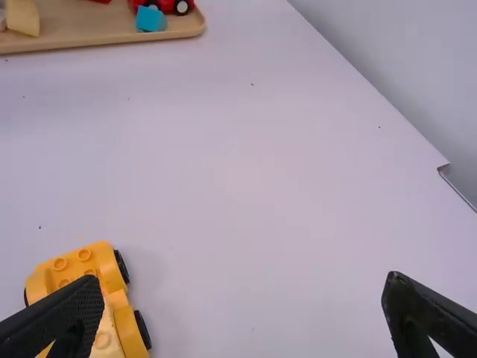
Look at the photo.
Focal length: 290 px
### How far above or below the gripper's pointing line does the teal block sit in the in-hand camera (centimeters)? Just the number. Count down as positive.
-10.0

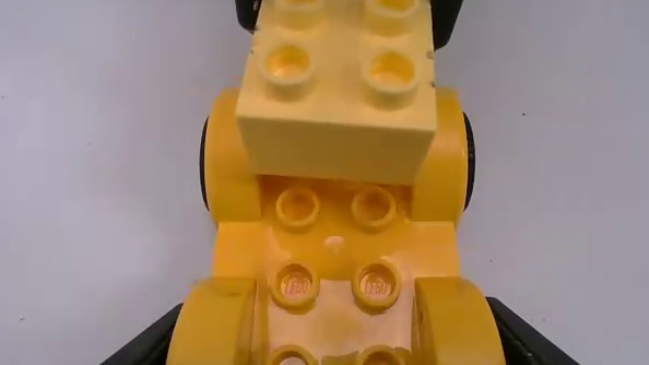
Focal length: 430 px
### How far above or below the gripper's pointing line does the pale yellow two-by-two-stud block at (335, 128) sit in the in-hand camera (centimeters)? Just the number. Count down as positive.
-4.8

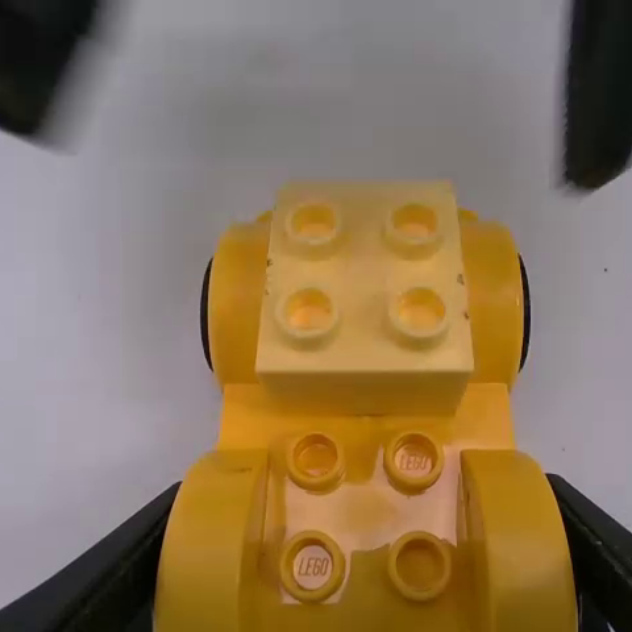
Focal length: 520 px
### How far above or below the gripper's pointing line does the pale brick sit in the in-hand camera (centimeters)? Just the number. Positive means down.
-3.8

